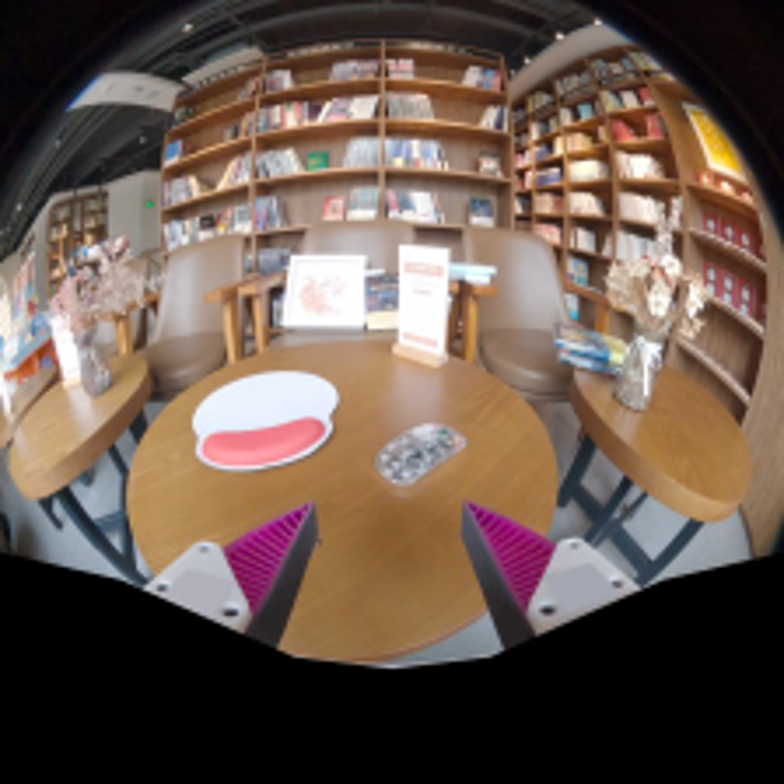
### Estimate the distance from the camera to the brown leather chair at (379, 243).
About 112.0 cm

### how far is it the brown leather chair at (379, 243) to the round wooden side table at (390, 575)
About 116.3 cm

